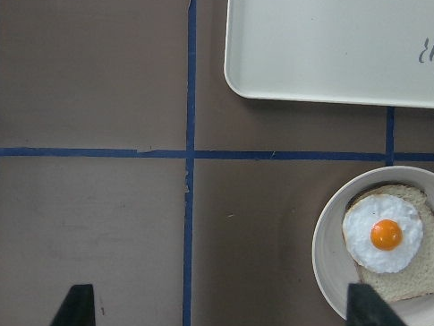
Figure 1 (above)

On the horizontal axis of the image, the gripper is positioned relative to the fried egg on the left.
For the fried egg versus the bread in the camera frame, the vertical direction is up.
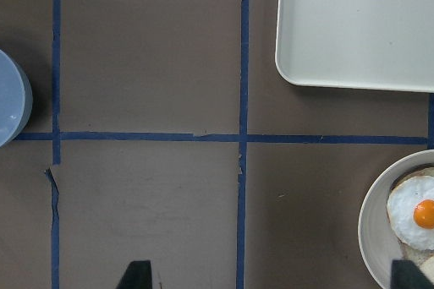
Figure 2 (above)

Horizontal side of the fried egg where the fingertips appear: left
